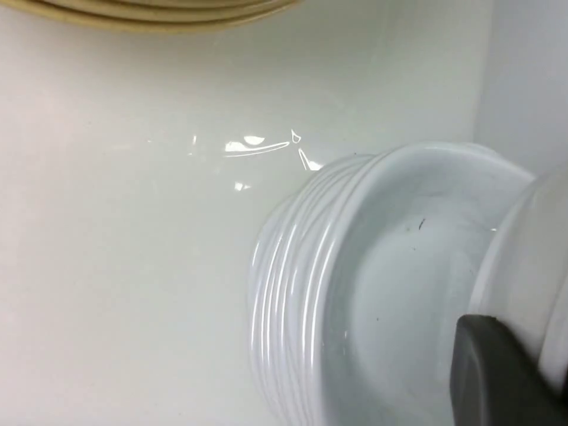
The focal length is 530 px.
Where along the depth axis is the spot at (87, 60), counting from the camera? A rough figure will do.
About 0.22 m from the camera.
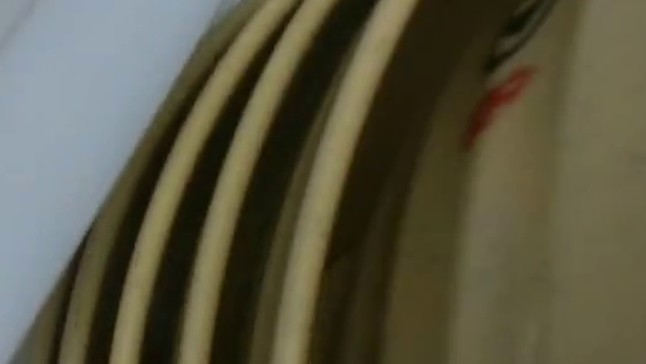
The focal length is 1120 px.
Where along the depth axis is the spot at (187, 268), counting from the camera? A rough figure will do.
About 0.14 m from the camera.
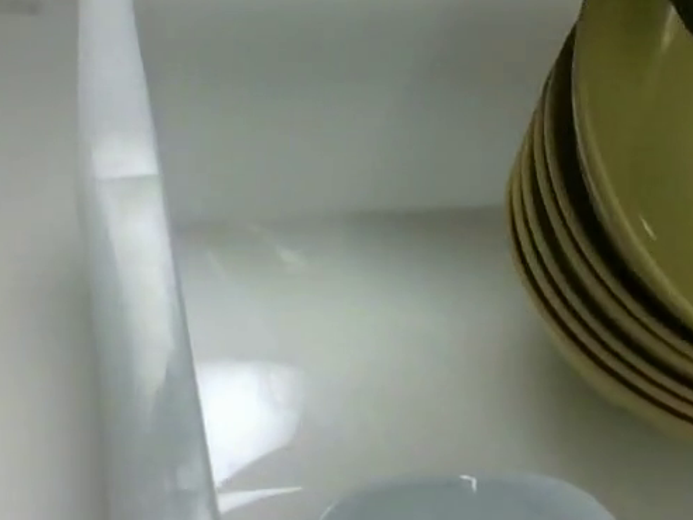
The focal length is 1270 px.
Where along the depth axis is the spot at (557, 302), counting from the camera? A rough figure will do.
About 0.50 m from the camera.
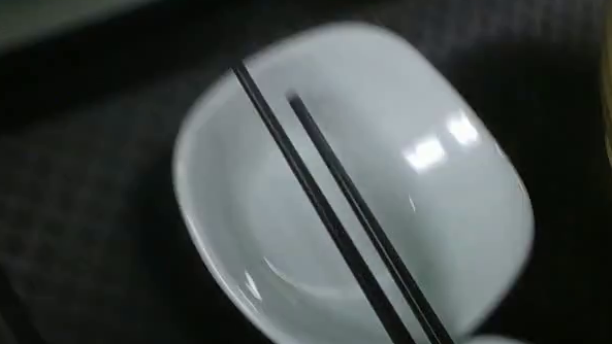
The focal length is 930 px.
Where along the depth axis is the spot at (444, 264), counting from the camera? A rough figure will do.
About 0.35 m from the camera.
